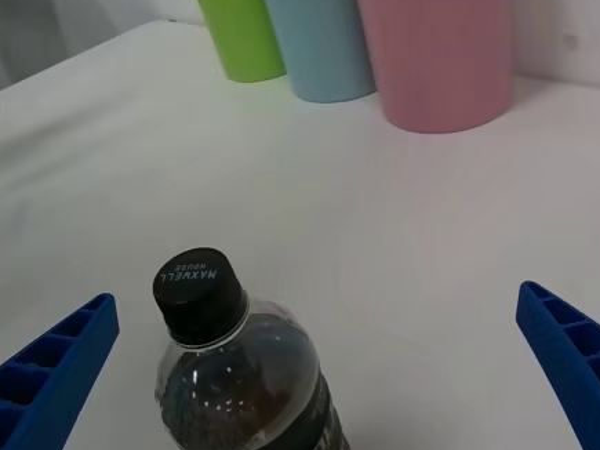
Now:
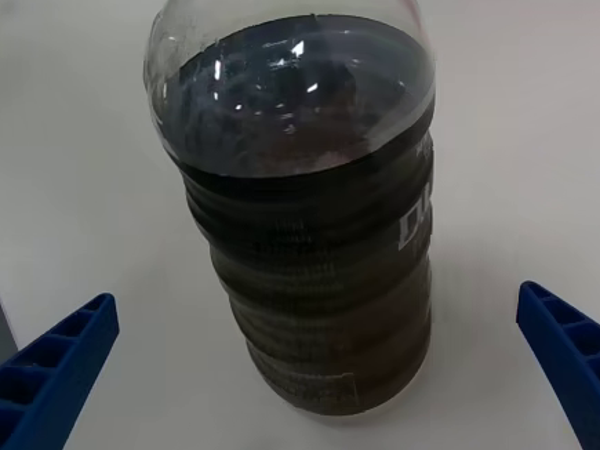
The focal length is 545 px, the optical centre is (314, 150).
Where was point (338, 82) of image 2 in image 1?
[260, 398]
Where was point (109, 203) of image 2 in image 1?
[121, 415]
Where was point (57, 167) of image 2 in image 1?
hidden
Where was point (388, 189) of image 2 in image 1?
[299, 443]
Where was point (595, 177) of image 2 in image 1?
[478, 350]
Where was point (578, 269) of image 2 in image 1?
[466, 433]
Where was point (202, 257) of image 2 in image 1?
out of view
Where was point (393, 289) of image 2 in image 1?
out of view
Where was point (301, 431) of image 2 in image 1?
out of view
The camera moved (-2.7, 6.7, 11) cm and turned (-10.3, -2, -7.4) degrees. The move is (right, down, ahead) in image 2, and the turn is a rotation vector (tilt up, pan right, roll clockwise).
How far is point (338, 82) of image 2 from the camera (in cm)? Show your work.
Same point in image 1: (260, 398)
Lens distortion: small
Corrected for the turn = (260, 398) rotated by (10.3, 2, 7.4) degrees = (258, 280)
Disparity in y = 280 - 82 = 198 px
Pixels from centre = 280 - 150 = 130 px
Depth = (focal length * move down - pixels from centre * move ahead) / disparity = (545 * 6.7 - 130 * 11) / 198 = (3651.5 - 1430) / 198 = 2221.5 / 198 = 11.2 cm
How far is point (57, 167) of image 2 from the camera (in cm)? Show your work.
Same point in image 1: hidden, so can't triangulate
Estimated depth: about 31.9 cm
